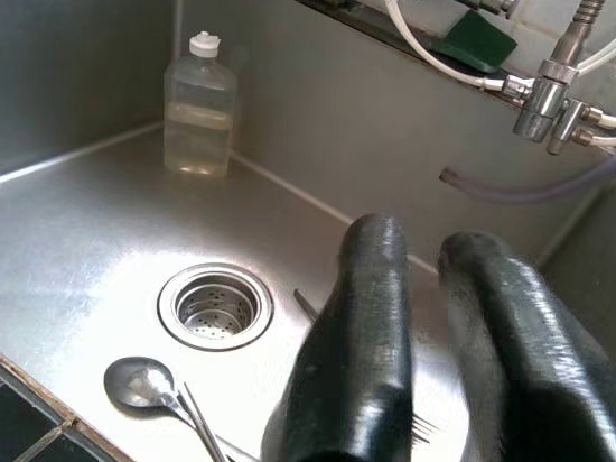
Question: Does the drain measure less than 230 millimetres from side to side?
Answer: Yes

Question: Distance of the drain from the lens (mm)? A rough figure will do.
Answer: 464 millimetres

